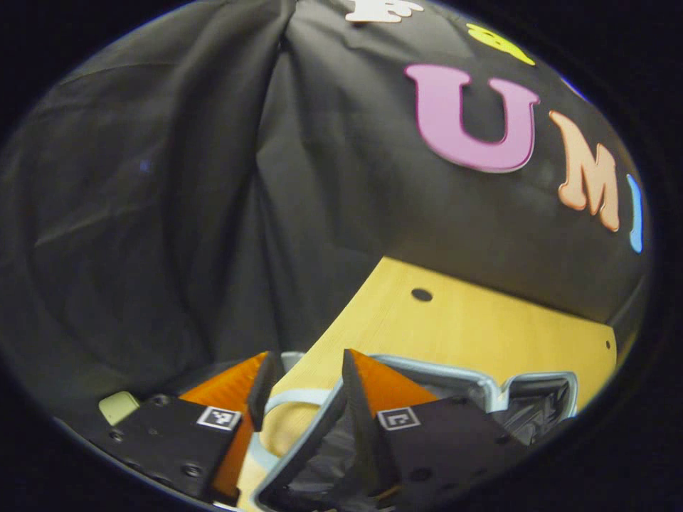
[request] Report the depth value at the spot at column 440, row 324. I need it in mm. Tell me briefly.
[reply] Somewhere near 403 mm.
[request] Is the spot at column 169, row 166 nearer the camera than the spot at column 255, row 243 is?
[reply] yes
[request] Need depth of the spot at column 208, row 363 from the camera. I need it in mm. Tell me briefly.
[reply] The depth is 560 mm.
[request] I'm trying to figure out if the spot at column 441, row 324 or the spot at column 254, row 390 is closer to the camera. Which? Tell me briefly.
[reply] The spot at column 254, row 390 is in front.
